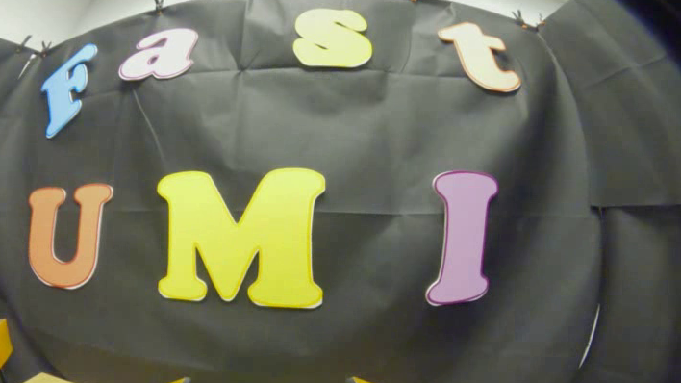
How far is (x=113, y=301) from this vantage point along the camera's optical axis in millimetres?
510

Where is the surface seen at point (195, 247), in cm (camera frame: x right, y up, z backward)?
(-29.8, -12.7, -57.1)

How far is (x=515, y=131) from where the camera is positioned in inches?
27.58

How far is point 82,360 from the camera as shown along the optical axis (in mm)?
454

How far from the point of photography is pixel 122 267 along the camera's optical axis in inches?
21.15

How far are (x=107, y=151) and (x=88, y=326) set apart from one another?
1.693ft

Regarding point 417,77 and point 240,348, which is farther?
point 417,77

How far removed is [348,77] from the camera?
70.7cm

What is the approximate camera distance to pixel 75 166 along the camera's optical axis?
584 mm

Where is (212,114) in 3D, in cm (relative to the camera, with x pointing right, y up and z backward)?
(-28.2, 21.3, -64.7)

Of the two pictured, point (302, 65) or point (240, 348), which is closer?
point (240, 348)

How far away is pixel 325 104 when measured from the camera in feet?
2.237

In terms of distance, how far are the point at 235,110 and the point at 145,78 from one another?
0.309m

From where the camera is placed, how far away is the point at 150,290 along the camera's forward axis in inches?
21.04

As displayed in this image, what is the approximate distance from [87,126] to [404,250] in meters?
0.890

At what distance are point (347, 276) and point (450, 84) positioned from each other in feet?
2.002

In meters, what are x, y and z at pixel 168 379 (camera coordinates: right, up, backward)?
(-0.383, -0.488, -0.495)

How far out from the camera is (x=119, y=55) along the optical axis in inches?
26.93

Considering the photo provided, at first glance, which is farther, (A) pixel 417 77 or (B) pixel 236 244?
(A) pixel 417 77

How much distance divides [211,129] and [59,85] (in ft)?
2.289

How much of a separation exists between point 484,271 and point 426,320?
0.594ft
